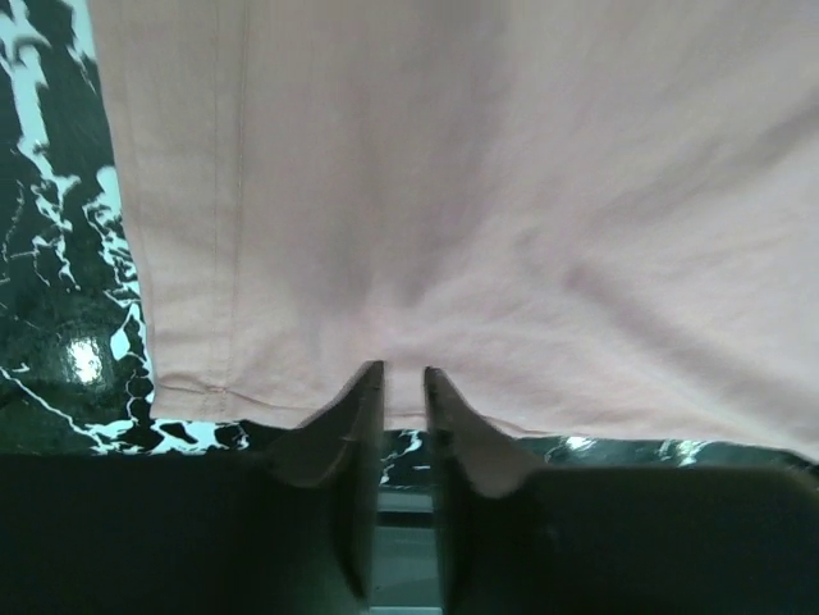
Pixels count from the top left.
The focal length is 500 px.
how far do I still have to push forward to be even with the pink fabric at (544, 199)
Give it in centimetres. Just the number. 3.8
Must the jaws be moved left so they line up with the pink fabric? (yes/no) no
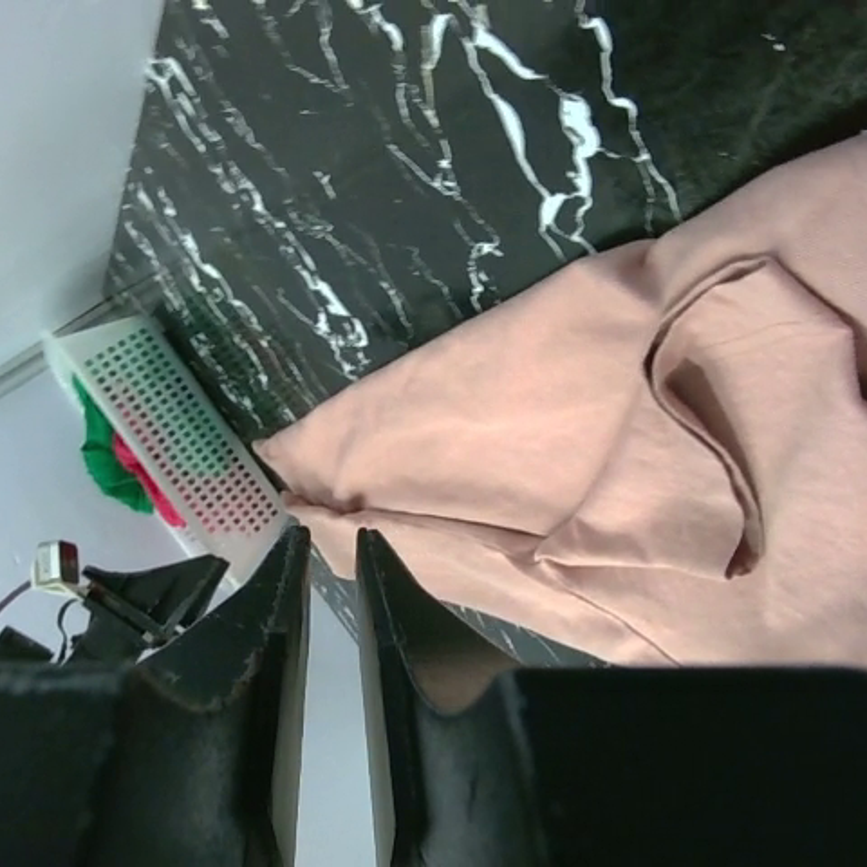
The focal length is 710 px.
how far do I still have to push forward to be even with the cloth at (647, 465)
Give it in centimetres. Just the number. 9.8
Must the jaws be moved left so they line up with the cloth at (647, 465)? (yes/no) no
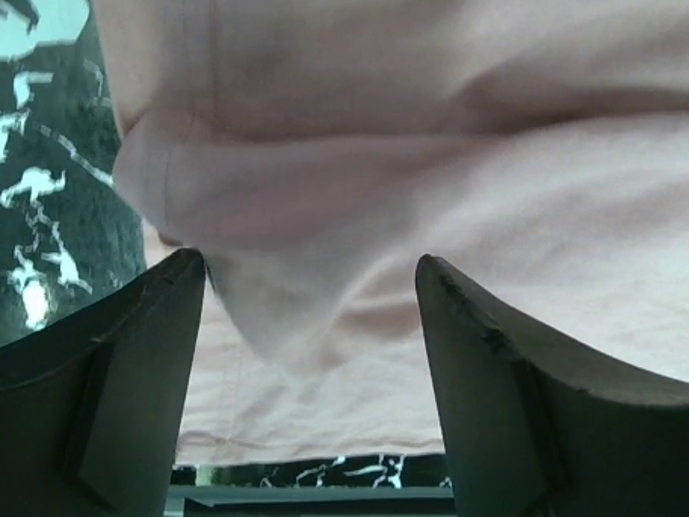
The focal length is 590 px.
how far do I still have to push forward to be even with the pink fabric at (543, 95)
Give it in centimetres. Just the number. 3.3
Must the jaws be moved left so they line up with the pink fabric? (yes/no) no
